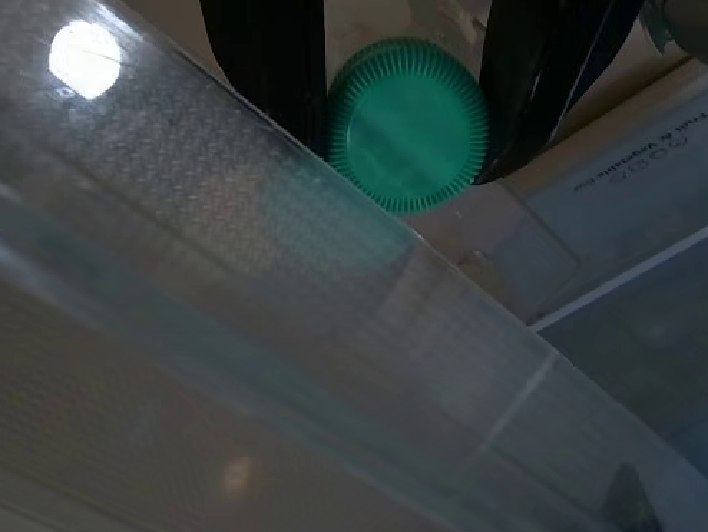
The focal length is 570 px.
Q1. Of pixel 575,16 and pixel 682,32, which is a longer way from the camera? Tell me briefly.
A1. Looks like pixel 682,32.

Q2. Can you estimate how far pixel 390,98 is from pixel 682,32? Tell me briefly.
A2. roughly 374 mm

Q3. Pixel 390,98 — depth? Tell me briefly.
A3. 83 mm.

Q4. Where along the depth axis is pixel 523,135, counting from the camera? Answer in a sentence.
A4. It's 86 mm away.

Q5. Range to pixel 561,19? Answer in a sentence.
A5. That's 69 mm.

